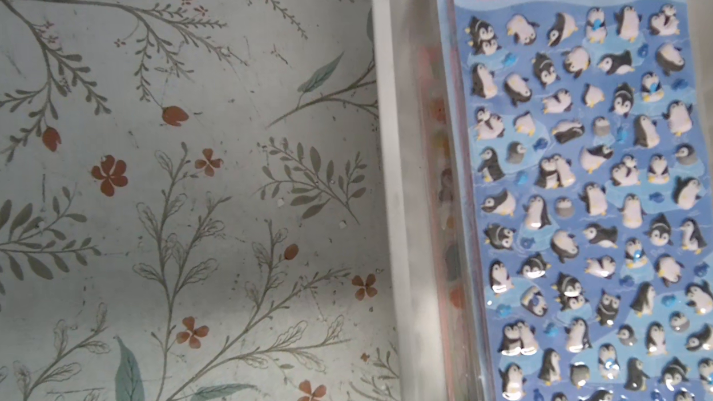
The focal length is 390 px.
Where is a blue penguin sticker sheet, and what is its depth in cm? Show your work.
Pixel: (593, 259)
Opposite edges: (475, 233), (710, 203)
Size in pixels = sqrt((710 - 475)^2 + (233 - 203)^2) = 237 px
Actual size ≈ 9.2 cm
Depth = focal length * actual size / size in pixels = 390 * 9.2 / 237 = 15.1 cm
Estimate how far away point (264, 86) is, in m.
0.184
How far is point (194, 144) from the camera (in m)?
0.182
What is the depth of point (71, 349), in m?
0.176
